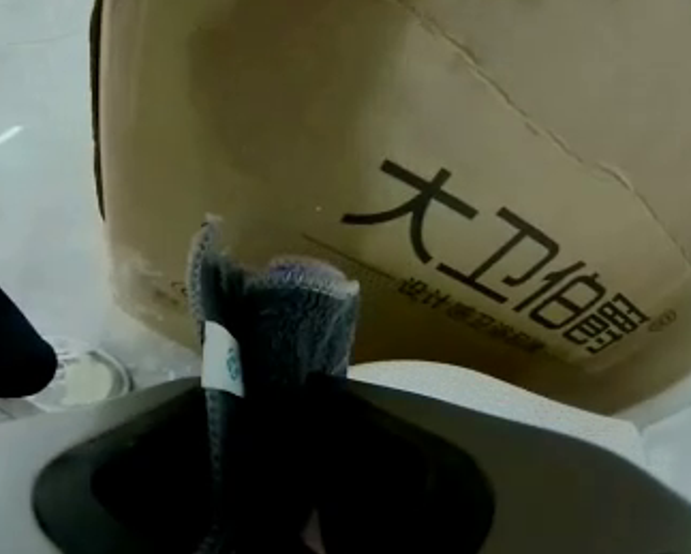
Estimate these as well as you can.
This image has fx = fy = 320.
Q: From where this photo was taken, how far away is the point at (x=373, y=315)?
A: approximately 327 mm
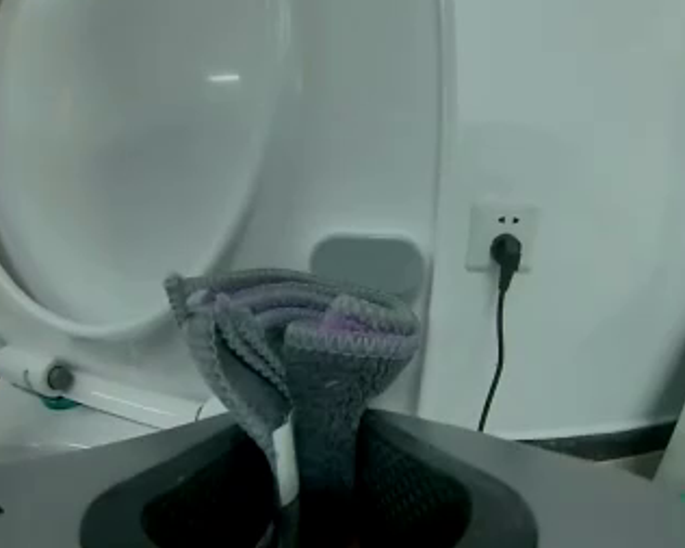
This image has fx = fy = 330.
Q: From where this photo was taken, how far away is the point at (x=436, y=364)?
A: approximately 140 mm
